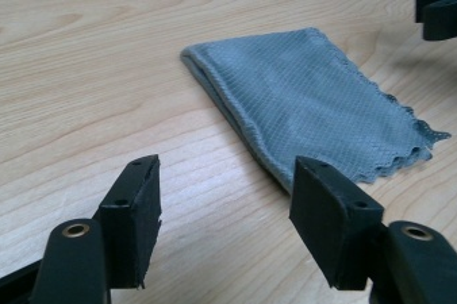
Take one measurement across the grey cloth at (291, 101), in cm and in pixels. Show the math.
Real span ≈ 13.1 cm
Opposite edges: (217, 42), (384, 175)
Apparent span = √((384 - 217)² + (175 - 42)²) = 213 px
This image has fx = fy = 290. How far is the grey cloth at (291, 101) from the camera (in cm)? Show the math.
Depth = focal length × real span / apparent span = 290 × 13.1 / 213 = 17.8 cm
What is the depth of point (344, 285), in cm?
7.2
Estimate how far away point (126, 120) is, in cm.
15.5
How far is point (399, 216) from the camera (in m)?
0.147
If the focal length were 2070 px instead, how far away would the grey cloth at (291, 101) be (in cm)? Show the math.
Depth = focal length × real span / apparent span = 2070 × 13.1 / 213 = 127.3 cm
